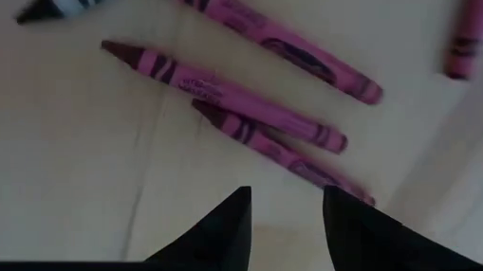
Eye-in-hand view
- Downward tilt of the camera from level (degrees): 63
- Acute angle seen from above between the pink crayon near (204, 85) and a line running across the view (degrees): 26
